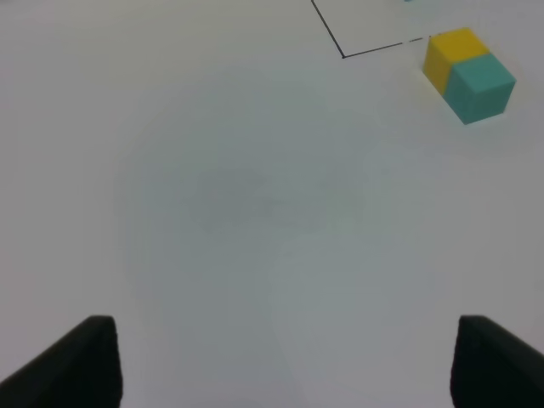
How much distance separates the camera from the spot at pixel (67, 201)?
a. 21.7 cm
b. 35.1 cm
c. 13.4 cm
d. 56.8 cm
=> b
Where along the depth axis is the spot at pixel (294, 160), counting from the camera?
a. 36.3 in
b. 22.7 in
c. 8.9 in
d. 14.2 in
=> d
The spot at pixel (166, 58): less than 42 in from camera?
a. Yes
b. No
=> a
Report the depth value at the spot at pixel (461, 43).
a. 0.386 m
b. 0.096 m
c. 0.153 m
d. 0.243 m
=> a
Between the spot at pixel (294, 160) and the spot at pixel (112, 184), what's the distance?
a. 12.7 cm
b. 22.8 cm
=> a
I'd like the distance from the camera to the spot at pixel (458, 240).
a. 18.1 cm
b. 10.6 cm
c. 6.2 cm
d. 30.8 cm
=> d
